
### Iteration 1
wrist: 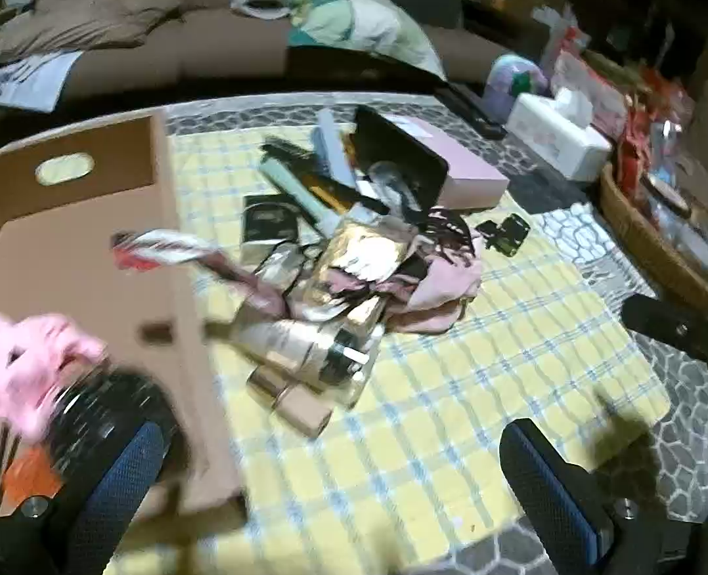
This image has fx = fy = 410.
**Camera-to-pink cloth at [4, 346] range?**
Depth: 8.6 inches.

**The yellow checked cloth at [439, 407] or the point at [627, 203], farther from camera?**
I think the point at [627, 203].

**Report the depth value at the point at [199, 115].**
About 21.0 inches from the camera.

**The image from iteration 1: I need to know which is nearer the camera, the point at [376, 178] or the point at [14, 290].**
the point at [14, 290]


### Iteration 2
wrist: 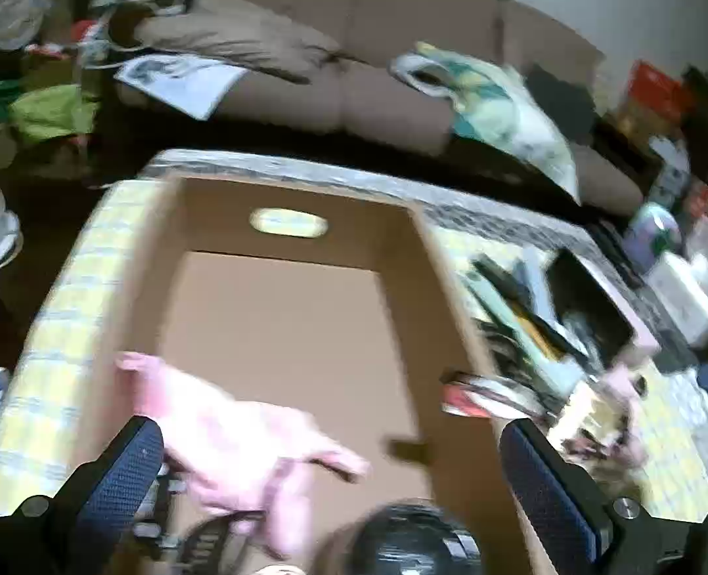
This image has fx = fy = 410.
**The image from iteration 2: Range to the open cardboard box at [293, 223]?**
Depth: 14.7 inches.

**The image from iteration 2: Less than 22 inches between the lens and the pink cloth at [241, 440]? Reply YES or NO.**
YES

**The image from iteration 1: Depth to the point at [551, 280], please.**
About 16.0 inches from the camera.

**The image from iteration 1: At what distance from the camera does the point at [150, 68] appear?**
Approximately 32.6 inches.

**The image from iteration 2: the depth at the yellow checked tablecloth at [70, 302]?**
I'd say 11.5 inches.

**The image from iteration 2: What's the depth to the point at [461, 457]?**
About 9.4 inches from the camera.

